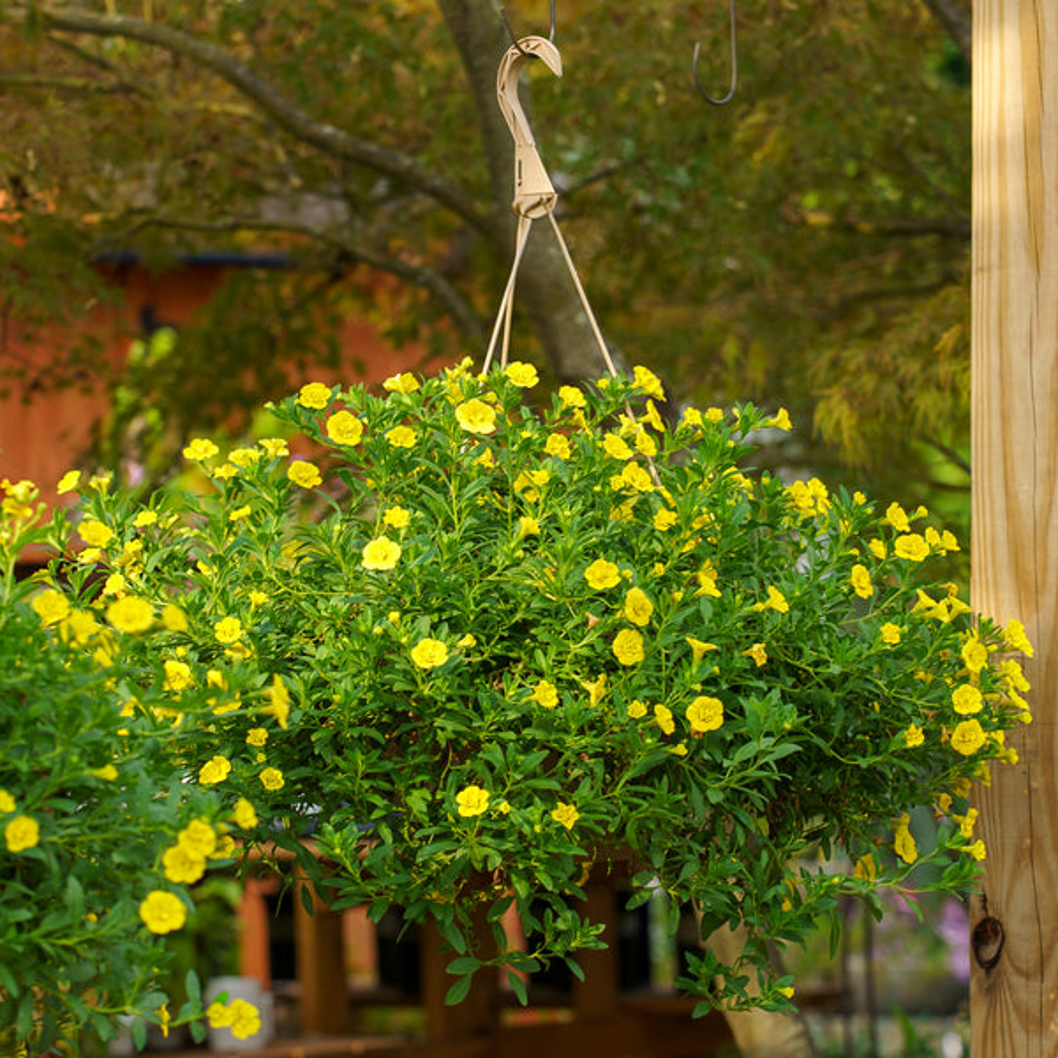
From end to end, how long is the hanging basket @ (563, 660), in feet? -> Approximately 2 feet
